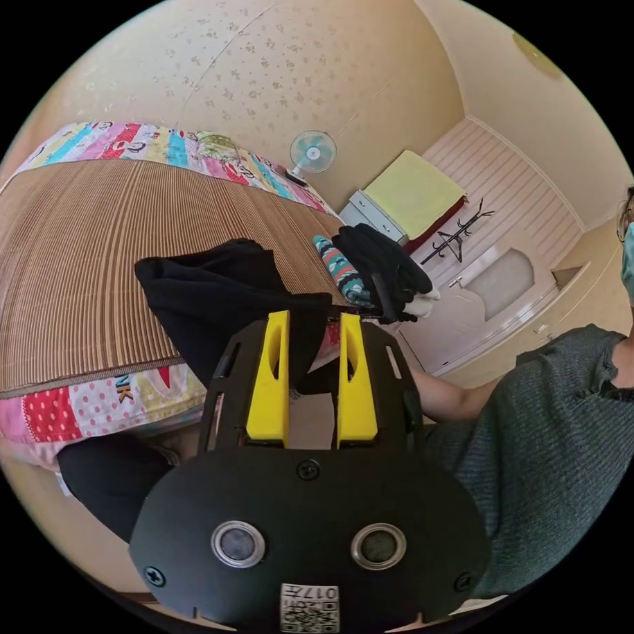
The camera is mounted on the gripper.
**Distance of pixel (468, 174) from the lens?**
Around 6.2 feet.

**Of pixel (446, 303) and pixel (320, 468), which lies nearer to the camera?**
Pixel (320, 468).

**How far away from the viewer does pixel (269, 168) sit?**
The camera is 4.8 feet from pixel (269, 168).

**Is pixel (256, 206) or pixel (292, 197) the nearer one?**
Pixel (256, 206) is the nearer one.

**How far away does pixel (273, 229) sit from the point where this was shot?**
Looks like 2.7 feet.

